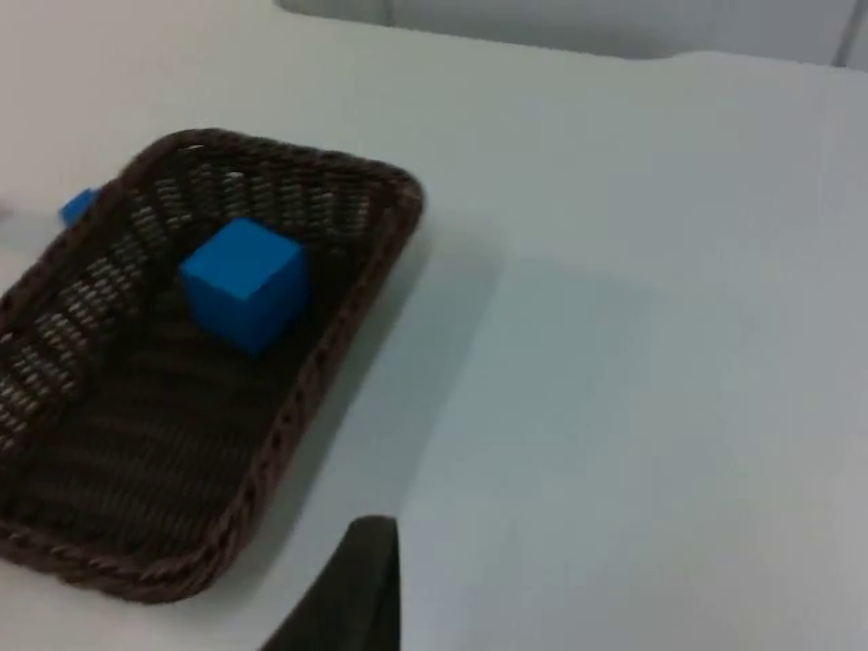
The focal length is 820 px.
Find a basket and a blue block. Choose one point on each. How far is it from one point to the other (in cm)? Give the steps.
Basket: pixel (149, 437), depth ≈ 46.9 cm
Blue block: pixel (246, 281), depth ≈ 46.5 cm
Difference across the image ≈ 10.4 cm
Depth difference = 46.9 - 46.5 = 0.4 cm
Total distance = sqrt(difference across the image^2 + depth difference^2) = sqrt(10.4^2 + 0.4^2) = 10.4 cm
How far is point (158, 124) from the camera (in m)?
0.688
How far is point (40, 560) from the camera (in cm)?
36.3
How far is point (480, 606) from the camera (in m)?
0.405
